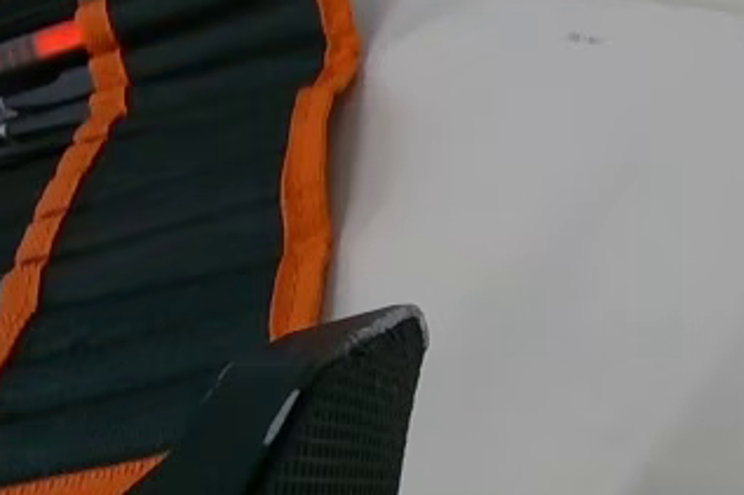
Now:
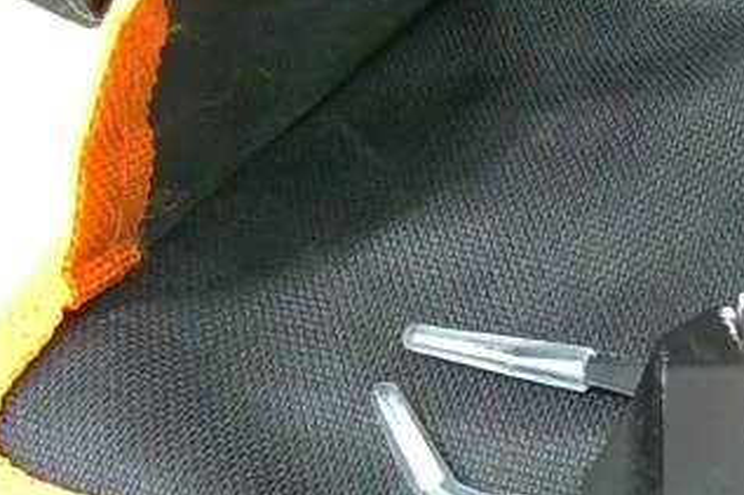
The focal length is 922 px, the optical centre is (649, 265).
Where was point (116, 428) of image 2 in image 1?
out of view
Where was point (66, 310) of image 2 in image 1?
out of view
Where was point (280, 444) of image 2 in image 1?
out of view
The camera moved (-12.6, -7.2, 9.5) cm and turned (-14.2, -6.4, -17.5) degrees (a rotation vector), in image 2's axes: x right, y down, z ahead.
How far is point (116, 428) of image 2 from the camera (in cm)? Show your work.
Same point in image 1: out of view, so can't triangulate
Depth by eye ~ 10.3 cm
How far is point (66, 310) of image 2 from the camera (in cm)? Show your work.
Same point in image 1: out of view, so can't triangulate
Depth by eye ~ 11.1 cm
